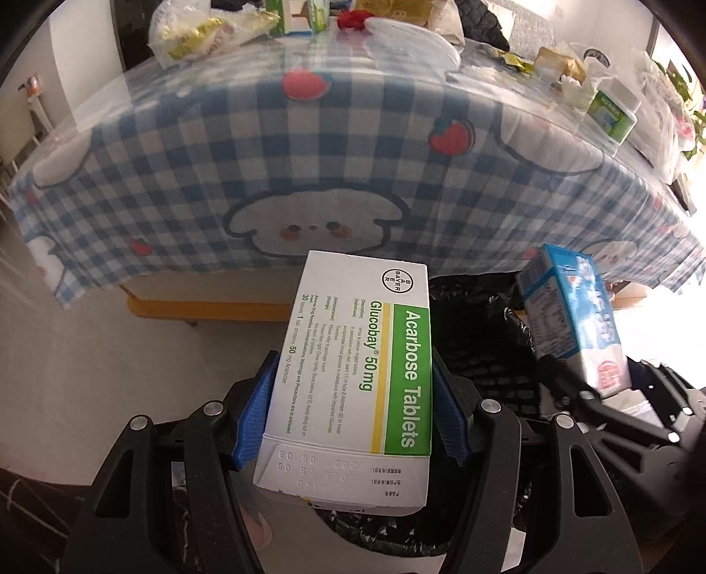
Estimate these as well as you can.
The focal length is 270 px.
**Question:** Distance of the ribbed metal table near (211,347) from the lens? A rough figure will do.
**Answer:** Ribbed metal table not visible.

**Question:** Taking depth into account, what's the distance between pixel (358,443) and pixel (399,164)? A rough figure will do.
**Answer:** 0.14 metres.

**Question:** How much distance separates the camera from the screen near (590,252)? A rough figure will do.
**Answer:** Screen not found.

